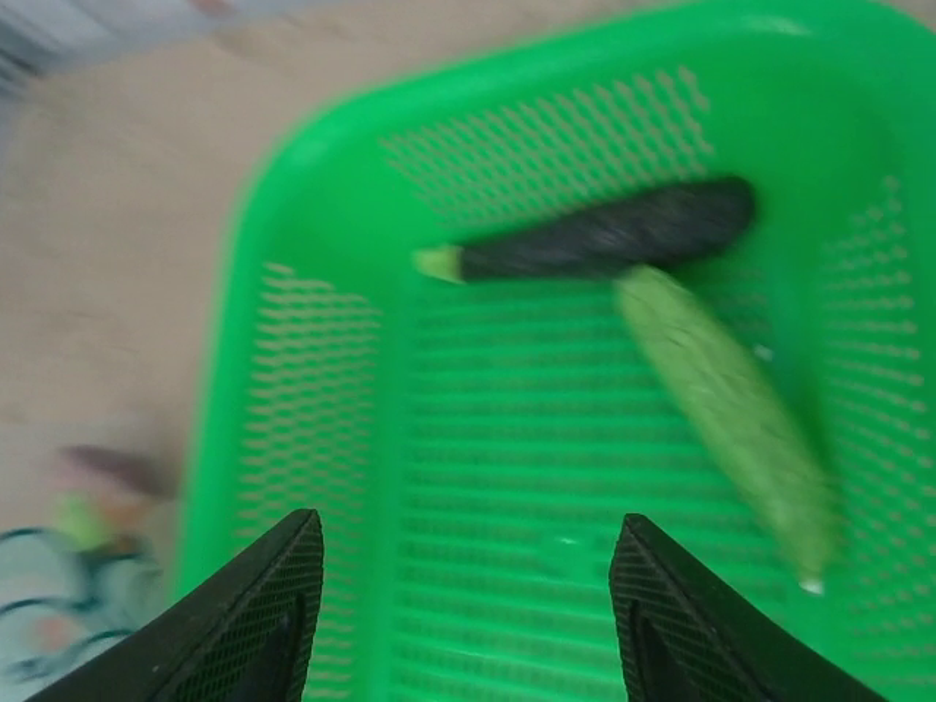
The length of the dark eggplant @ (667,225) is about 5.5 in.
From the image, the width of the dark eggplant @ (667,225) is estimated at 1.2 in.
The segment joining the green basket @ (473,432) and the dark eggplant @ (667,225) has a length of 5.2 in.
